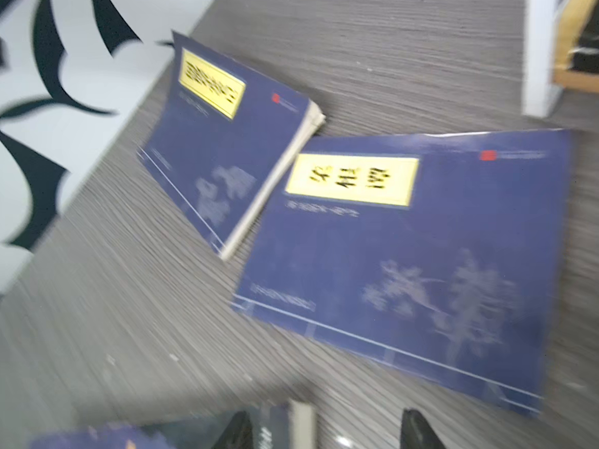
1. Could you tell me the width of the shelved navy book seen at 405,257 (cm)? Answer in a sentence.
The real width of the shelved navy book seen at 405,257 is roughly 18.0 centimetres.
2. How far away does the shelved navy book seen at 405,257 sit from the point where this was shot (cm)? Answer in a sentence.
The scene depth at the shelved navy book seen at 405,257 is 19.6 centimetres.
